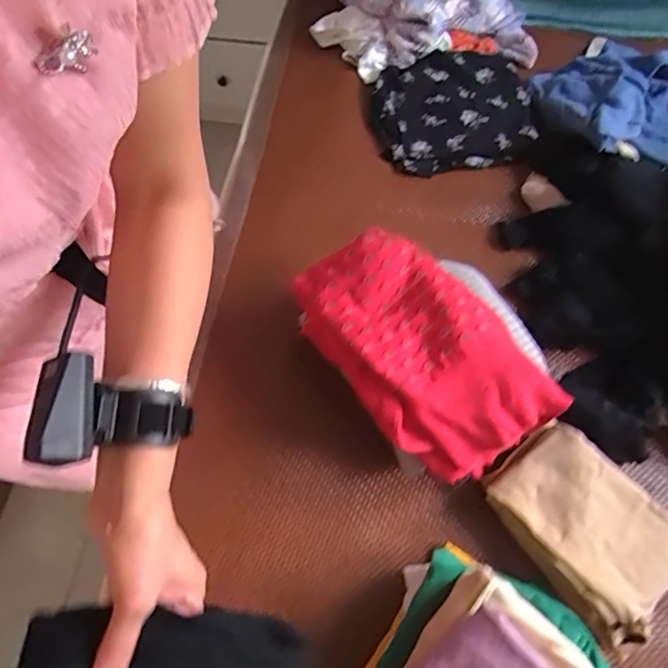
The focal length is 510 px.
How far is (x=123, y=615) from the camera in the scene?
30.9 centimetres

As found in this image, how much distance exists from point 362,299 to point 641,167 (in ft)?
1.516

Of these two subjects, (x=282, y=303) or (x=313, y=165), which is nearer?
(x=282, y=303)

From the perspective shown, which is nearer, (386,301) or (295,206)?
(386,301)

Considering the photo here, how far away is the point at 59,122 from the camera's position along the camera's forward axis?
21.4 centimetres

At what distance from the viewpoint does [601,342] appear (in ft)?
2.162

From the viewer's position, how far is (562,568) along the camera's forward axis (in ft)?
1.771

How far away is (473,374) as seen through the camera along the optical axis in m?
0.550

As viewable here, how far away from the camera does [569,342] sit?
67.9 centimetres

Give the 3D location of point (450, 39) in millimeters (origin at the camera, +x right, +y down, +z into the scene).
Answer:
(200, -505, 876)

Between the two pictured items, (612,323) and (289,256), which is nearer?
(612,323)

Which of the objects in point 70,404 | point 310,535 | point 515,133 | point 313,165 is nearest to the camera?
point 70,404

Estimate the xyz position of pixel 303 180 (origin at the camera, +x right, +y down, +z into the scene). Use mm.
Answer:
(-53, -268, 892)

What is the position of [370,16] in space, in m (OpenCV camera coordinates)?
(0.061, -0.529, 0.850)

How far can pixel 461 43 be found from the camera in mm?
884

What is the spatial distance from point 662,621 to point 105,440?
0.623m

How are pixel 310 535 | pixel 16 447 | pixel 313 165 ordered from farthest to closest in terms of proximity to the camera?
1. pixel 313 165
2. pixel 310 535
3. pixel 16 447

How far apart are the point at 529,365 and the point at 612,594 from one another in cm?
24.8

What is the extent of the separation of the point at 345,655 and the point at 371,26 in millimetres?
922

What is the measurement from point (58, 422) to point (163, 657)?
162mm

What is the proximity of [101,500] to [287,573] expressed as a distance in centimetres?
31.9

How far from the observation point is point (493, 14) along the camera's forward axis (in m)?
0.875

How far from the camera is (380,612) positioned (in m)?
0.560
